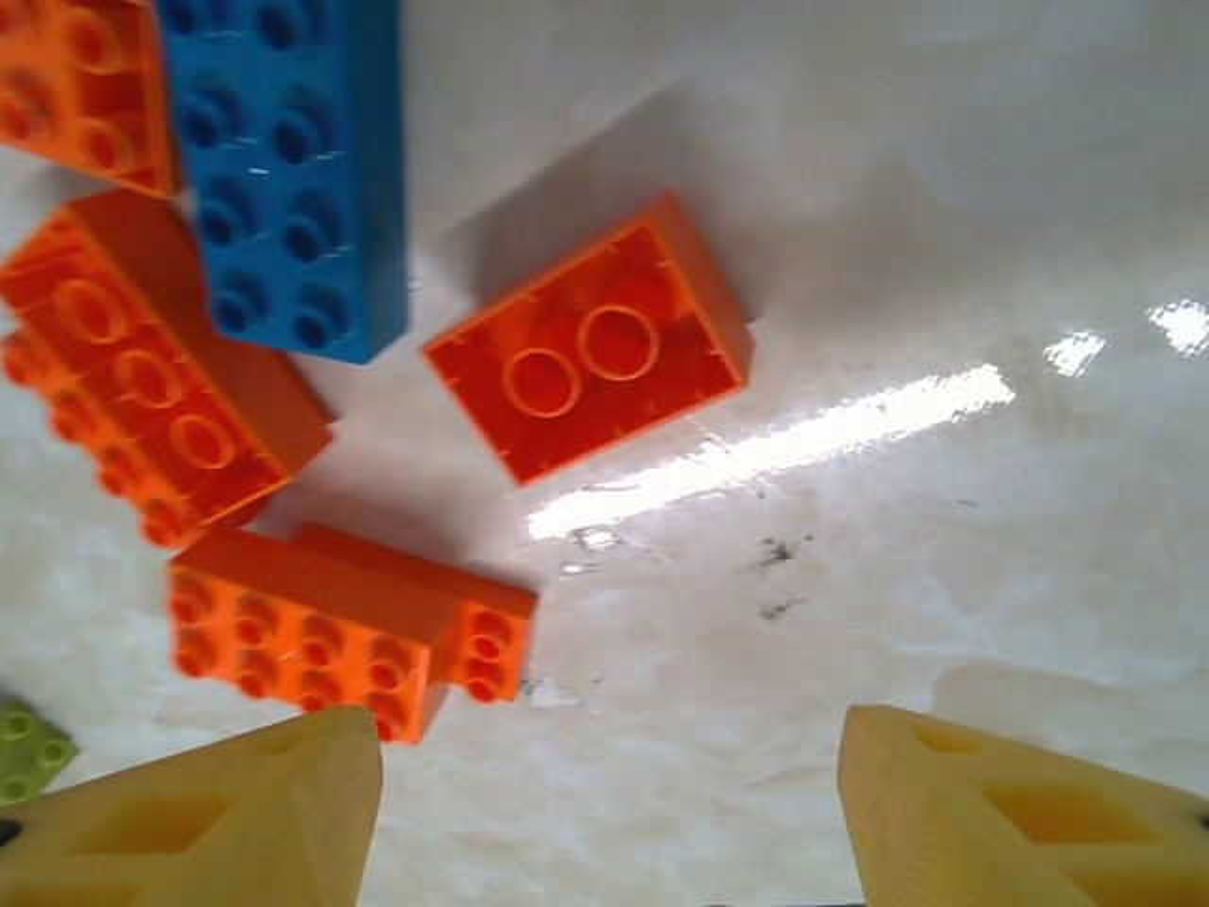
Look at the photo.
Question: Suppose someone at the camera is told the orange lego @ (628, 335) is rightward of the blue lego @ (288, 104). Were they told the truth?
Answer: yes

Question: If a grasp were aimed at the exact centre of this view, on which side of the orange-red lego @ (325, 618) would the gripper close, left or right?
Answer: right

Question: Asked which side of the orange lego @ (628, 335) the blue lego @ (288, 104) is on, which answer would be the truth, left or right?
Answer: left

